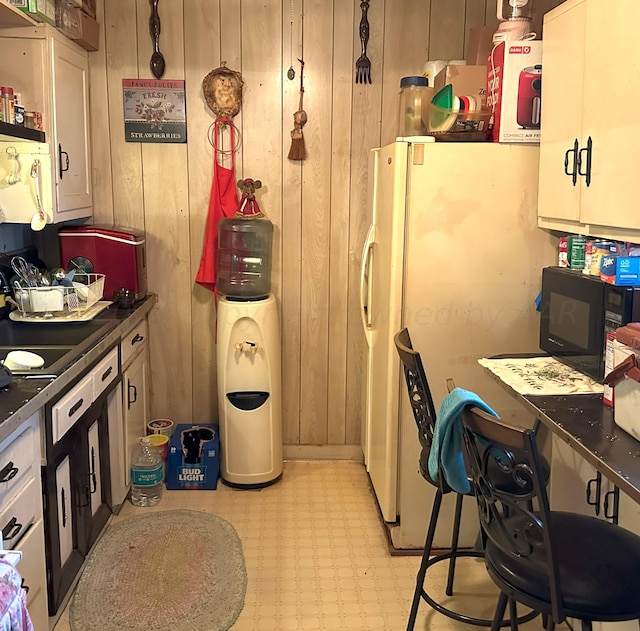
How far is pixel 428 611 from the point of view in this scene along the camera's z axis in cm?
248

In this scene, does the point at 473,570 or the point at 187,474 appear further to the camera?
the point at 187,474

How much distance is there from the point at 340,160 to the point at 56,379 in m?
1.94

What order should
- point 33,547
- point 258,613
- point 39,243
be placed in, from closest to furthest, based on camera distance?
point 33,547
point 258,613
point 39,243

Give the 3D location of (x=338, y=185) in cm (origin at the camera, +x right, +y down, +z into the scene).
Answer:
(9, -65, 355)

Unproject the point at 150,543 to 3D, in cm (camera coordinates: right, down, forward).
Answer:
(-69, 93, 288)

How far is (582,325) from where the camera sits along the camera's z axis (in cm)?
216

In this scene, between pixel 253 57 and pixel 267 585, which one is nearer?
pixel 267 585

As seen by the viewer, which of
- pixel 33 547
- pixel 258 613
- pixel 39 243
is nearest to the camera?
pixel 33 547

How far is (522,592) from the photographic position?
1.57 metres

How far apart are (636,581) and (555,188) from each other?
4.47ft

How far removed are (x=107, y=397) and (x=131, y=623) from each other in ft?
2.84

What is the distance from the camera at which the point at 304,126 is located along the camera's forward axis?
3.49 meters

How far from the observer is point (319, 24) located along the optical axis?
11.2 ft

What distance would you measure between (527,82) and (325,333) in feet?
5.34

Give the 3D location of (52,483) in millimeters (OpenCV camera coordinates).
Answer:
(-819, 514, 2168)

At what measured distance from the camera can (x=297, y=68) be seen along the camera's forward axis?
3.45 metres

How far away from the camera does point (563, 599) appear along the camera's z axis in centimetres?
151

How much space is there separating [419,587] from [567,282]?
1063 mm

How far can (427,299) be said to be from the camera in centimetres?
270

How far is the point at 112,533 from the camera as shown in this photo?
2941 millimetres

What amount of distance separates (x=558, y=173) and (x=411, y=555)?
1.58 meters

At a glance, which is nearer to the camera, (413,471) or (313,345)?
(413,471)
